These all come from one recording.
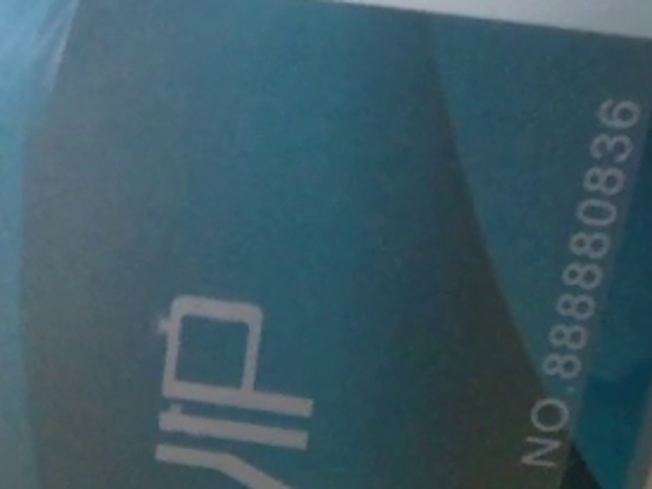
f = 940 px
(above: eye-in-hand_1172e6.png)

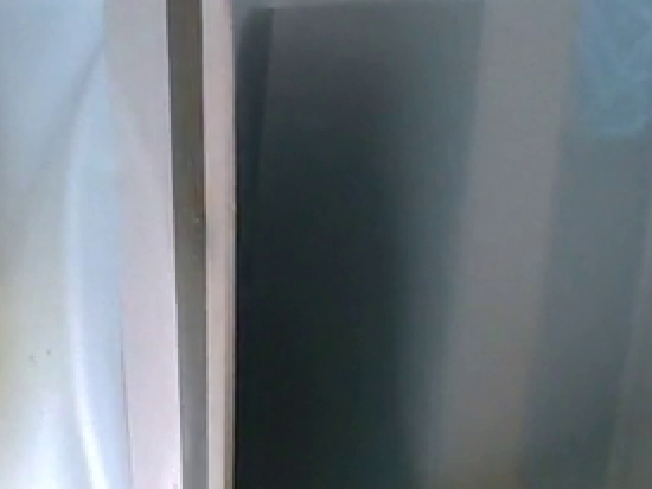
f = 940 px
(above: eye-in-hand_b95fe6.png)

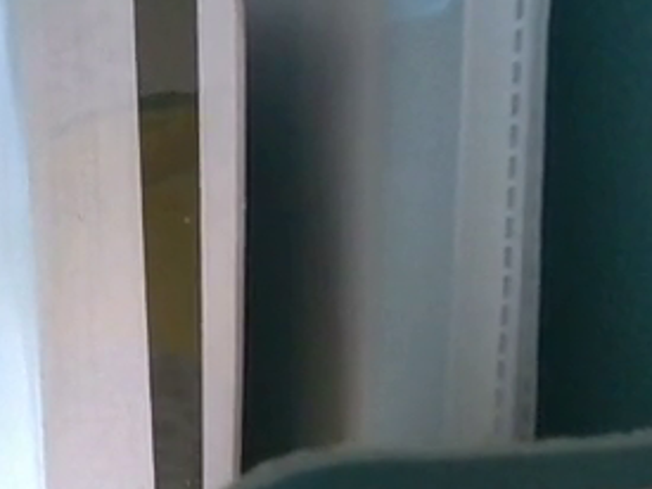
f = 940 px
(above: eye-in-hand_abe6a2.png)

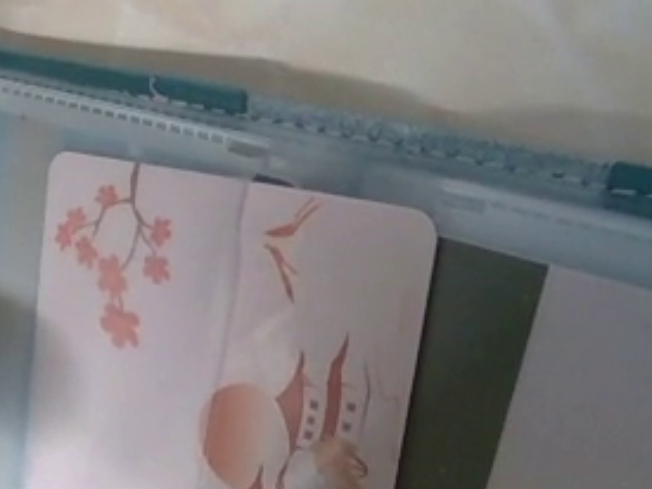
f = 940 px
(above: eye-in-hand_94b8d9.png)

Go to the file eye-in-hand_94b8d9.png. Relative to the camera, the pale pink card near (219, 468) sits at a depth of 117 mm.
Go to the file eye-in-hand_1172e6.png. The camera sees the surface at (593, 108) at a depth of 67 mm.
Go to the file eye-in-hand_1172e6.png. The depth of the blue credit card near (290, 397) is 70 mm.
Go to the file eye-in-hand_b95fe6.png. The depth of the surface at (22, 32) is 131 mm.
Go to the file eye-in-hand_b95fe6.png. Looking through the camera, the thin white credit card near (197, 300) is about 90 mm away.
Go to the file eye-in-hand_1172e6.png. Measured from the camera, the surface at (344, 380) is 70 mm away.
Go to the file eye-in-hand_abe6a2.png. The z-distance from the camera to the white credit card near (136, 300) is 85 mm.
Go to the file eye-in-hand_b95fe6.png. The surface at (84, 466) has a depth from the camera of 128 mm.
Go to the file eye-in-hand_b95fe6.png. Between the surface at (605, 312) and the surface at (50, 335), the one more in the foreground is the surface at (605, 312).
